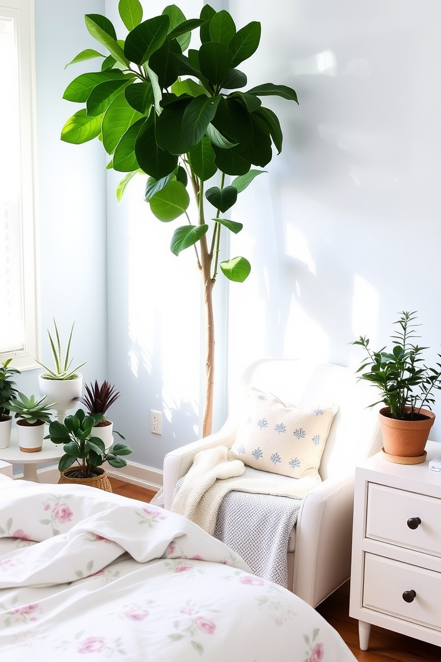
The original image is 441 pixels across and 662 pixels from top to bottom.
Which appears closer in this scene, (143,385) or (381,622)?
(381,622)

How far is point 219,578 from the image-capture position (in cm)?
185

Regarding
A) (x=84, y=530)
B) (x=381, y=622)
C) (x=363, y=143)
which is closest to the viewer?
(x=84, y=530)

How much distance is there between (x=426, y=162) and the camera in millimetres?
2973

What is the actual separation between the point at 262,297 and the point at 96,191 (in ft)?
3.56

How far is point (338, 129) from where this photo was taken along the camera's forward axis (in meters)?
3.20

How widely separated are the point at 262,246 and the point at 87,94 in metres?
0.99

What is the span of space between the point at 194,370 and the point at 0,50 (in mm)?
1674

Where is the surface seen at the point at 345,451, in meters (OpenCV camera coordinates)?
(0.46, 0.45, 2.99)

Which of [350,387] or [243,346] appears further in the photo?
[243,346]

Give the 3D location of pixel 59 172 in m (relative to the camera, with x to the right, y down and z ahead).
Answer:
(-0.77, -0.76, 3.83)

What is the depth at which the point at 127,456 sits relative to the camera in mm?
4189

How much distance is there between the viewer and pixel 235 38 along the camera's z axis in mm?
2972

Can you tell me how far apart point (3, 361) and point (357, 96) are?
195 centimetres

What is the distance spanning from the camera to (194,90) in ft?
10.1

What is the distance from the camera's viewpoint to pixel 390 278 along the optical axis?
10.3ft

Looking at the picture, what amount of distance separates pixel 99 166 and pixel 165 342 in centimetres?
96

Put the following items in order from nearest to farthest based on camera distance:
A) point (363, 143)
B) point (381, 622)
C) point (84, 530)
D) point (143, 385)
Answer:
point (84, 530) → point (381, 622) → point (363, 143) → point (143, 385)

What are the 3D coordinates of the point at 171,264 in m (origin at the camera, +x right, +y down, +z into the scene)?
(-0.23, -0.32, 3.80)

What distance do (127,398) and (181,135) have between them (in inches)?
67.5

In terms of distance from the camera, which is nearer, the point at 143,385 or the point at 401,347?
the point at 401,347

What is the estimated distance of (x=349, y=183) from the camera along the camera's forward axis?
10.5ft

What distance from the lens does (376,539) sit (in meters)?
2.65
